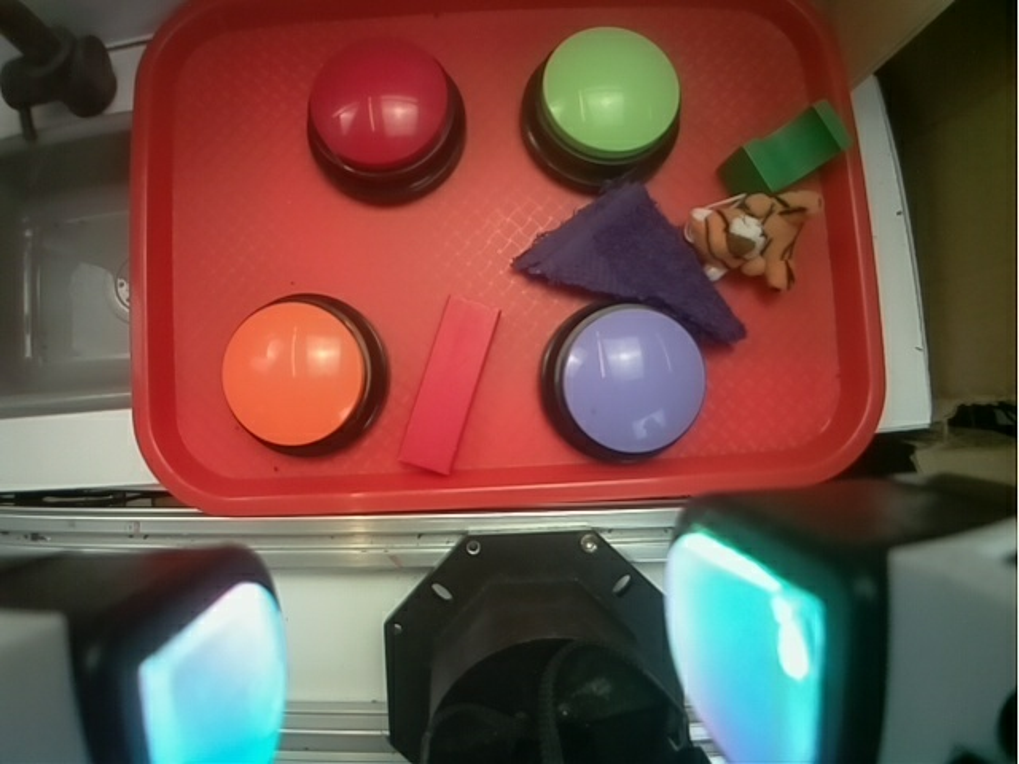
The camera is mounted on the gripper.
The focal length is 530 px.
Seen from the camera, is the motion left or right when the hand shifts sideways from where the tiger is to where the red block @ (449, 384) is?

Left.

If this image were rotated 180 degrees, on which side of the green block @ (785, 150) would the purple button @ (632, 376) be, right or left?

Right.

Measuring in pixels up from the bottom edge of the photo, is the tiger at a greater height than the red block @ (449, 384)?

Yes.

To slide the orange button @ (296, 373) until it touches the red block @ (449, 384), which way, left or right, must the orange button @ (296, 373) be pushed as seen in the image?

Right.

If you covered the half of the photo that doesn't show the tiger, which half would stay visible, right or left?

Right.

